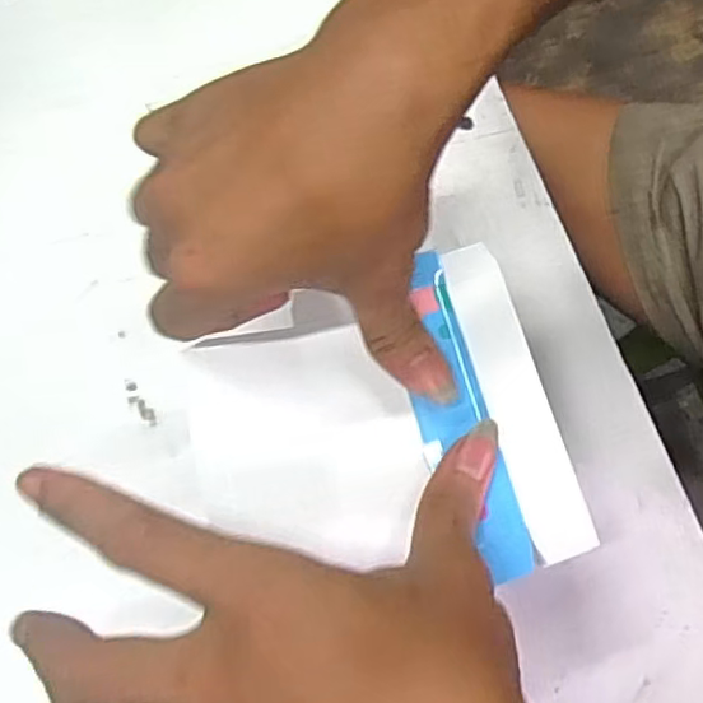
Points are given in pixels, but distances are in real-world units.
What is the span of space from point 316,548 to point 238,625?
0.189 feet

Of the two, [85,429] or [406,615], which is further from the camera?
[85,429]

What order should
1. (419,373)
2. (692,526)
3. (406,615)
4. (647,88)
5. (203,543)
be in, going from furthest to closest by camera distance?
1. (647,88)
2. (692,526)
3. (419,373)
4. (203,543)
5. (406,615)

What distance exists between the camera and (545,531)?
0.957 ft

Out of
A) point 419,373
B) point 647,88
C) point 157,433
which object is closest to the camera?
point 419,373

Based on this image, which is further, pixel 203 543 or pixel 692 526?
pixel 692 526

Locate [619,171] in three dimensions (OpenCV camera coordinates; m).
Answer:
(0.190, -0.127, 0.503)

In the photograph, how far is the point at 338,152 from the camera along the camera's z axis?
0.745 feet

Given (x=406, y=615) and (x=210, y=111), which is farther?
(x=210, y=111)

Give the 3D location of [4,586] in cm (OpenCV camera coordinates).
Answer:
(-15.0, 10.1, 41.8)

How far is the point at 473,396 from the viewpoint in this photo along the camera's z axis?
0.302 m

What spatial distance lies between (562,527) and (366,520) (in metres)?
0.073

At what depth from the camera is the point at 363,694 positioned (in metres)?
0.210

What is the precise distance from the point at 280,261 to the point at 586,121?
365mm

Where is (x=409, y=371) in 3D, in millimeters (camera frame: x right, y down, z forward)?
(25, 6, 296)

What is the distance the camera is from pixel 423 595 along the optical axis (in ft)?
0.762

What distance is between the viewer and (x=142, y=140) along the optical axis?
0.985 ft

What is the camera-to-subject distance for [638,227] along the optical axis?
50.1 cm

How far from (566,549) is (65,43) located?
0.412 m

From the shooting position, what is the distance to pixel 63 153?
465 mm

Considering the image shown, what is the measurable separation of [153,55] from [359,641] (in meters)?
0.378

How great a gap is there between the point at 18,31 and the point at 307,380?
33.6cm

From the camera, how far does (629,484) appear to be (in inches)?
14.26
